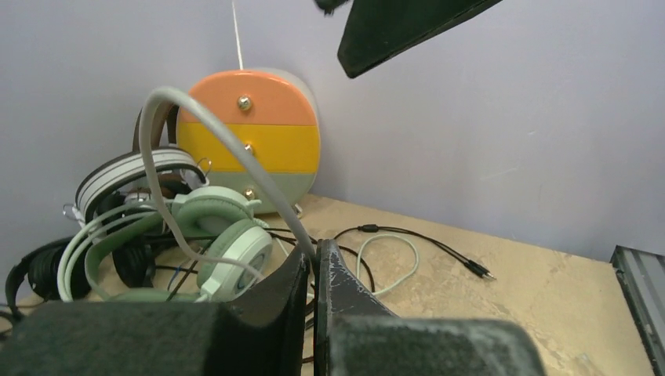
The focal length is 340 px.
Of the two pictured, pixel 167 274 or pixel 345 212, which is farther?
pixel 345 212

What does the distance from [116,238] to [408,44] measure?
0.407 meters

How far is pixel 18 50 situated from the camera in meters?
0.402

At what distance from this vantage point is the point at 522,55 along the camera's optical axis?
48.4 centimetres

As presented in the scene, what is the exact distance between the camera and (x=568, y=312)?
1.360 ft

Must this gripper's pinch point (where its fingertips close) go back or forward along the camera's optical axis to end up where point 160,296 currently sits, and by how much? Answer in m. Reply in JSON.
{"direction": "forward", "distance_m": 0.266}

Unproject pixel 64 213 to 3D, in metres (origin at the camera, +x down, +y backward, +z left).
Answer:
(0.031, -0.474, 0.388)

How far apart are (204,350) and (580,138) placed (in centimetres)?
59.5

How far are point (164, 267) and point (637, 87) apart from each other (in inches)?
27.13

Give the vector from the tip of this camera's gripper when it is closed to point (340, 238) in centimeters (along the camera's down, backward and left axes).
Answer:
(5.3, -41.1, -1.3)

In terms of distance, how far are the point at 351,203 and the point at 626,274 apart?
0.470m

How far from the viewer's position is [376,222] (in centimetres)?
60.6

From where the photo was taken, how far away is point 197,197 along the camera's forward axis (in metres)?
0.424

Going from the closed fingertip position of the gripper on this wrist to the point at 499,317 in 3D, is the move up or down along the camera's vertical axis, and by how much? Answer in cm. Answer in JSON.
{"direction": "down", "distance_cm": 12.9}

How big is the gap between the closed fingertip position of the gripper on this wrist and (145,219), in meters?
0.339

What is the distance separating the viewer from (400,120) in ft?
1.998

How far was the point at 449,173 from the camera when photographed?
603 mm

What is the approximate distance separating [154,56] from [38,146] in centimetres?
22.0

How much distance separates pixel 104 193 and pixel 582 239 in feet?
2.239

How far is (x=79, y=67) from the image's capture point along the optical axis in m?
0.460

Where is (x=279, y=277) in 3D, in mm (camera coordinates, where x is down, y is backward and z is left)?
(25, -99, 17)

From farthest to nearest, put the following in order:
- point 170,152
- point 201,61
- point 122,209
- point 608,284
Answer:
point 201,61 → point 608,284 → point 170,152 → point 122,209

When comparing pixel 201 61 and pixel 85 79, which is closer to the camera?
pixel 85 79

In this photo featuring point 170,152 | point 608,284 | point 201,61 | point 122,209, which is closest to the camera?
point 122,209

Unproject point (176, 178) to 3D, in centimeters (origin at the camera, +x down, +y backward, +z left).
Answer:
(-1.9, -48.0, 23.0)

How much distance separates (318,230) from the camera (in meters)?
0.578

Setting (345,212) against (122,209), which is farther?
(345,212)
